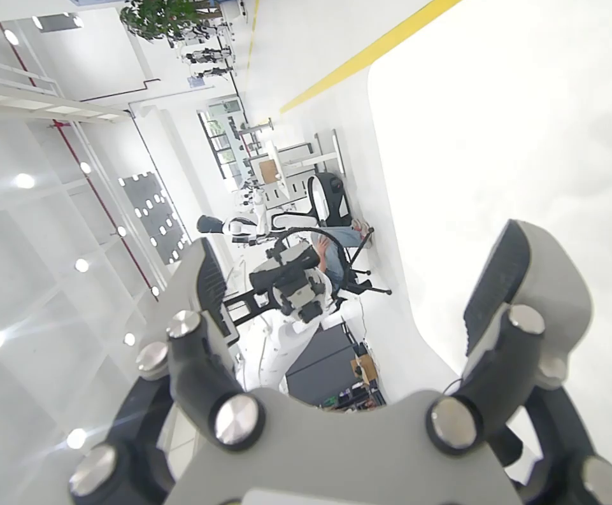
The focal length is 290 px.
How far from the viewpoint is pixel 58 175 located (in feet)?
18.643

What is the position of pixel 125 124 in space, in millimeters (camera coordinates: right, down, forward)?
(-3844, -2830, 6528)

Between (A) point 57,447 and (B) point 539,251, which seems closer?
(B) point 539,251

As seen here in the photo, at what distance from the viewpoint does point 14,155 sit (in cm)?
482.5

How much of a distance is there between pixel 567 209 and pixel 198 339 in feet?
0.988

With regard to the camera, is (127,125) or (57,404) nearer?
(57,404)

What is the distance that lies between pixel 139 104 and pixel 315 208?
18.298ft

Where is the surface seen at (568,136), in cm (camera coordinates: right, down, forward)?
(21.7, -9.5, 19.5)

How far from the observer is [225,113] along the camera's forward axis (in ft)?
21.524

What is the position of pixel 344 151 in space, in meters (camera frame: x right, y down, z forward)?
(0.389, -0.985, 2.622)

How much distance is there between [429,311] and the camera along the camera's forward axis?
563 mm

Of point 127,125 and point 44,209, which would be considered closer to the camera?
point 44,209

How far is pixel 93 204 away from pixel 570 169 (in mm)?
7457

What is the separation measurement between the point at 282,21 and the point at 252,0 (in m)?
1.395

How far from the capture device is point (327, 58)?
7.395ft

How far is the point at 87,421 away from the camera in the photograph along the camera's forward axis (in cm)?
477.1

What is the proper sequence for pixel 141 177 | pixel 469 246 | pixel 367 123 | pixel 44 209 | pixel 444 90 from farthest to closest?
pixel 141 177
pixel 44 209
pixel 367 123
pixel 469 246
pixel 444 90

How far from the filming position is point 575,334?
65 millimetres

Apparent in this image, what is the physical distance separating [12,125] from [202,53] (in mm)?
3245

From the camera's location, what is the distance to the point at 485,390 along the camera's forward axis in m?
0.059

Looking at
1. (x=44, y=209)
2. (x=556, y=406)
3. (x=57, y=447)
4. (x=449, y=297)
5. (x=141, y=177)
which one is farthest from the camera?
(x=141, y=177)

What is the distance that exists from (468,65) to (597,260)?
0.742ft

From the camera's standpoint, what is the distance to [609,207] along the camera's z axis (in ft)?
0.616
